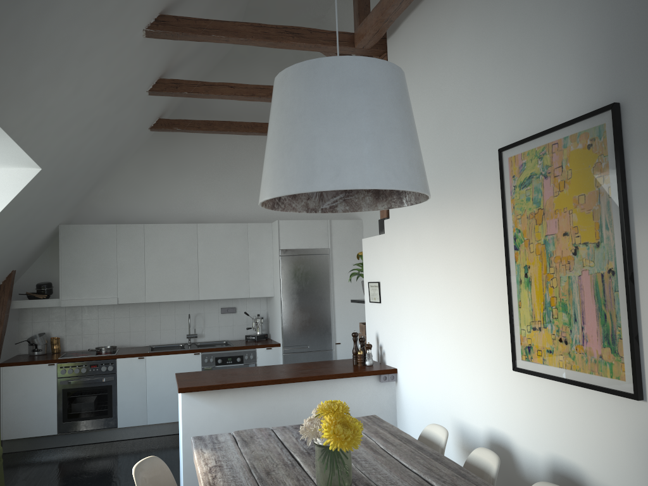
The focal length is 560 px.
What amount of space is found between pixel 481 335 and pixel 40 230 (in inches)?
179

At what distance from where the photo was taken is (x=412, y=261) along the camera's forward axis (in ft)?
13.6

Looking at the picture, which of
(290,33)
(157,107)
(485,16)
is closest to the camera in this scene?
(485,16)

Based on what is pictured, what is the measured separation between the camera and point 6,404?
225 inches

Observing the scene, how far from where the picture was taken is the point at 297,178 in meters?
2.01

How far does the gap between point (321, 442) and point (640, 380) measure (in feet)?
4.16

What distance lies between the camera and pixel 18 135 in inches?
138

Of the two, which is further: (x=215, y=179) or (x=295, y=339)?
(x=215, y=179)

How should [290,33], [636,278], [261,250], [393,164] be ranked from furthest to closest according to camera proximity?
[261,250], [290,33], [636,278], [393,164]

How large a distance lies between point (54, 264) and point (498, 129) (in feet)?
18.1

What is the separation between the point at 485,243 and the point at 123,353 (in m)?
4.48

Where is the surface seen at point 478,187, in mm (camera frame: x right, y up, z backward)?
(903, 323, -3274)

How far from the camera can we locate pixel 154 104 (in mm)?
5990

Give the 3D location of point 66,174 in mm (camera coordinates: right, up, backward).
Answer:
(-2328, 616, -5079)

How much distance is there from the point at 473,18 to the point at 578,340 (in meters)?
1.95

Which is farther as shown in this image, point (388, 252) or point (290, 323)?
point (290, 323)

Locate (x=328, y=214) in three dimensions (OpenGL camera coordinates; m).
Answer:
(0.06, 0.39, -7.61)

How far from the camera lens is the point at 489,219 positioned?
10.4 feet

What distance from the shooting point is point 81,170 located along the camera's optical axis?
5.41 m

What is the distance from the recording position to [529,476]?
9.43 feet

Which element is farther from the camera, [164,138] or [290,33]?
[164,138]

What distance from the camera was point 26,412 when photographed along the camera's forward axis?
575cm

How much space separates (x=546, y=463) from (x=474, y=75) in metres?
2.14
